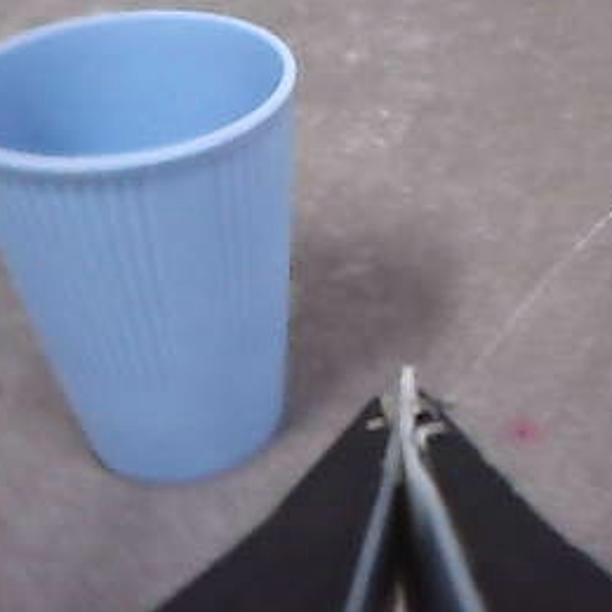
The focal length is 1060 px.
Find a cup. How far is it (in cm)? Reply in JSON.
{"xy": [130, 236], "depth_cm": 23.1}
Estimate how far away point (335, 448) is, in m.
0.112
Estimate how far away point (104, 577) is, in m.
0.264
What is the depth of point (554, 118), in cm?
45.1
